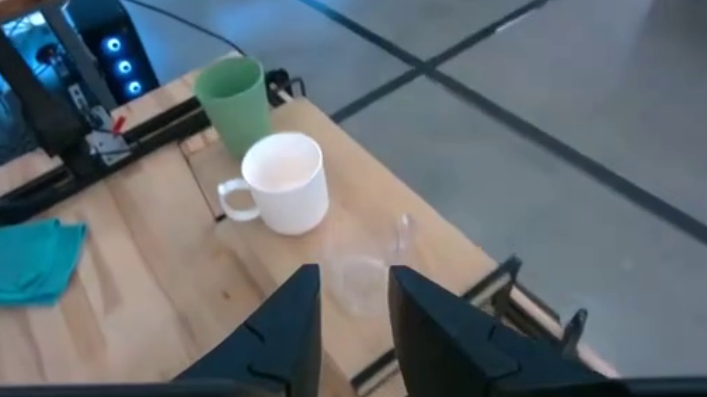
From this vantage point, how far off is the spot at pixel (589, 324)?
I'd estimate 1.48 meters.
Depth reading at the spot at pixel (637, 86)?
Somewhere near 2.15 meters.
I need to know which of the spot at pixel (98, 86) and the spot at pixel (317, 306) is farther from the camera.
The spot at pixel (98, 86), by depth.
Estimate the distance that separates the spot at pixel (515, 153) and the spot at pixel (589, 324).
The distance is about 0.76 meters.
